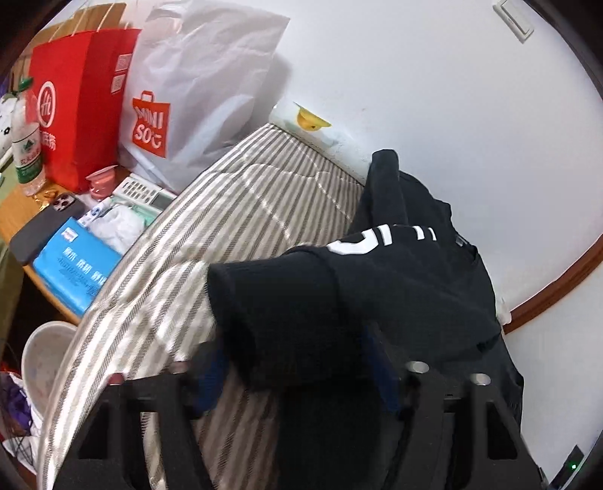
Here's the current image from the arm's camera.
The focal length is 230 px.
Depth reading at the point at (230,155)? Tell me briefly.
Depth: 23.3 cm.
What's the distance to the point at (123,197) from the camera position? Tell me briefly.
Roughly 29.1 cm.
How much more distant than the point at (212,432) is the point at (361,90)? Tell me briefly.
Around 20.3 cm deeper.
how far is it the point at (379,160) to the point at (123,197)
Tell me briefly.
Approximately 41.8 cm.
